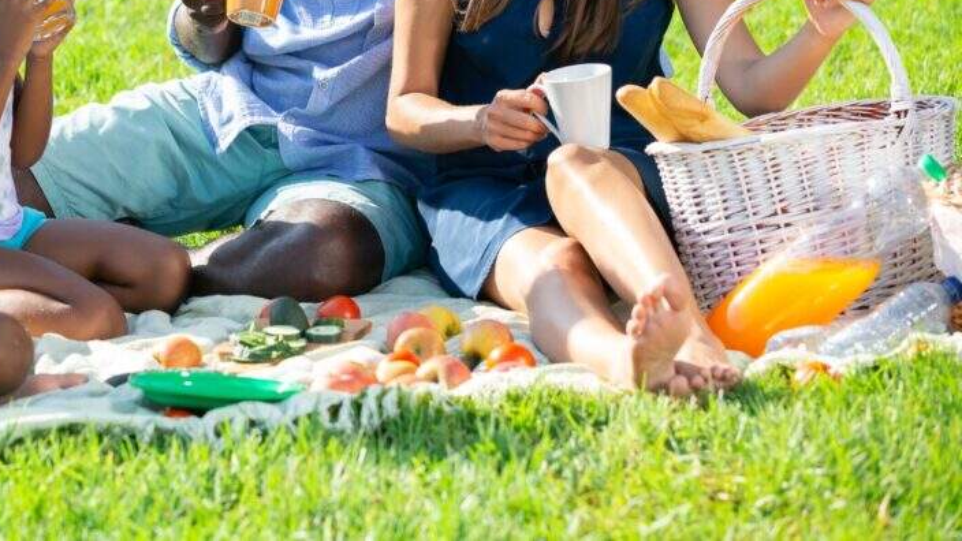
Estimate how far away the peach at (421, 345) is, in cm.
889.1
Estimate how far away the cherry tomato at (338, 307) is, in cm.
975.0
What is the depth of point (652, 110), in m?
8.89
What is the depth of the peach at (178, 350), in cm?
889.1
